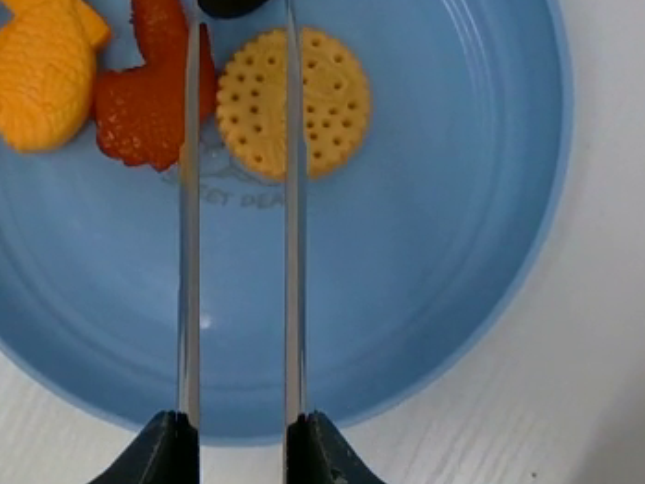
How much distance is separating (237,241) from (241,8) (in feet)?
0.240

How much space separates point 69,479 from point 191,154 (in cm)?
11.7

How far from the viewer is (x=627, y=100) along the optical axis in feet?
0.829

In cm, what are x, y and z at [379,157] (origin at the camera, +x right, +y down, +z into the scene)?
(1.8, -2.7, 24.2)

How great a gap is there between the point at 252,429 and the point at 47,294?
80 mm

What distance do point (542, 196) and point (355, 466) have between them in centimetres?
13.8

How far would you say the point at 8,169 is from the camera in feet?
0.761

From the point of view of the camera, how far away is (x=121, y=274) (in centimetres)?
23.4

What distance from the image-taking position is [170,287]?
9.25 inches

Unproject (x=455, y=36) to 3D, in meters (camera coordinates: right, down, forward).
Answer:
(0.042, -0.065, 0.245)

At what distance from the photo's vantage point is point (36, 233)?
0.232 m

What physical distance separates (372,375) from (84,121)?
0.122 metres

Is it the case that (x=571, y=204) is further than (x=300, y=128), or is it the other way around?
(x=571, y=204)

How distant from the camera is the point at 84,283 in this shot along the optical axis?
0.763ft

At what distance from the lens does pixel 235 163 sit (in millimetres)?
239

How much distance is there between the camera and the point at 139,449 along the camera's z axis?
115mm

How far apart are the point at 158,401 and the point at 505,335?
11.7cm

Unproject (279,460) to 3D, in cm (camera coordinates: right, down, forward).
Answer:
(-1.4, 7.4, 23.8)

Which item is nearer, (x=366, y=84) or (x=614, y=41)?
(x=366, y=84)

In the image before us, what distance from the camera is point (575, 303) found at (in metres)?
0.248
